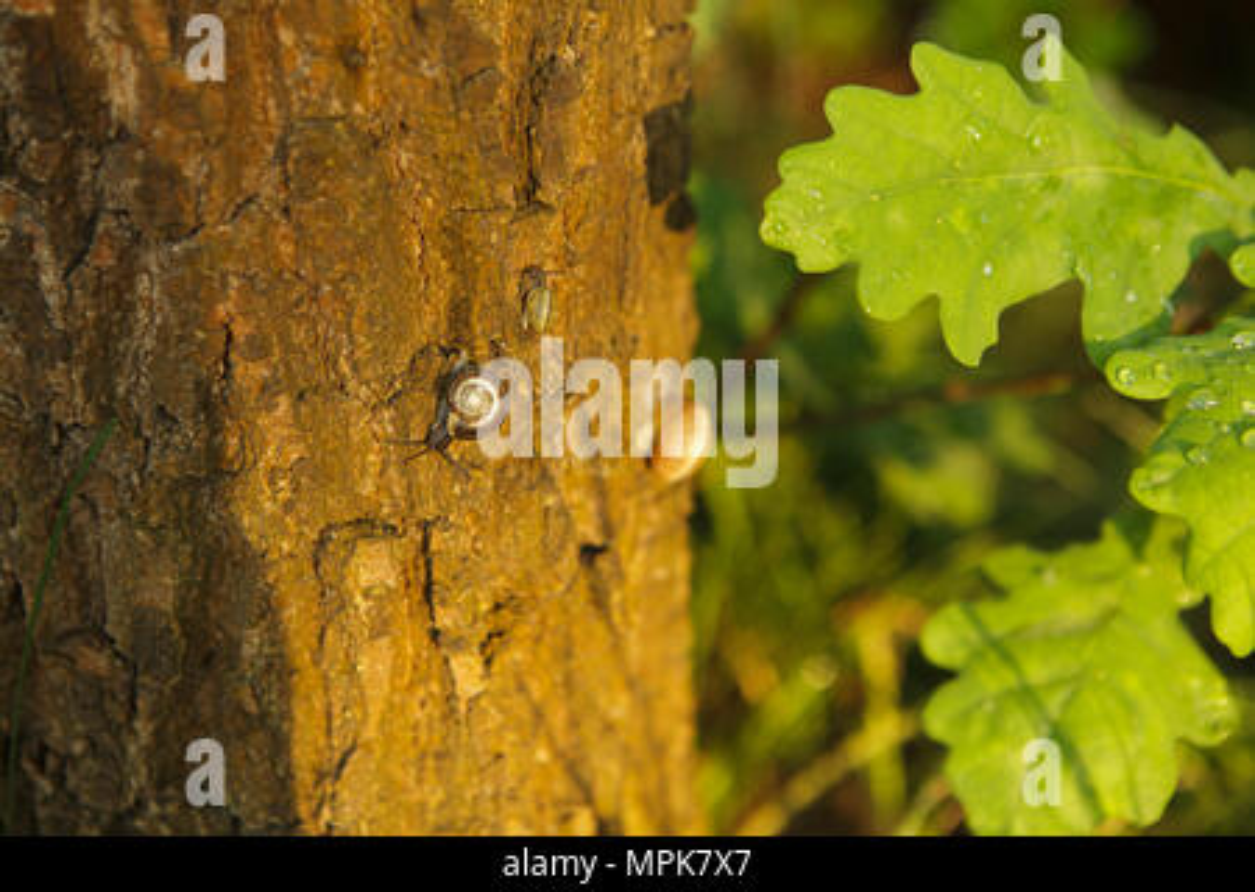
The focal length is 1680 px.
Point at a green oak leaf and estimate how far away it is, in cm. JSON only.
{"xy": [1075, 684], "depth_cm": 39.5}
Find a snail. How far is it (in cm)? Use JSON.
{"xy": [461, 411], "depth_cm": 34.3}
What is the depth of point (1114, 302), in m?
0.372
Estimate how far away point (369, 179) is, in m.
0.326
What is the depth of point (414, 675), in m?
0.367
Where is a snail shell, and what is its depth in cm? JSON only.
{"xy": [684, 444], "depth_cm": 38.8}
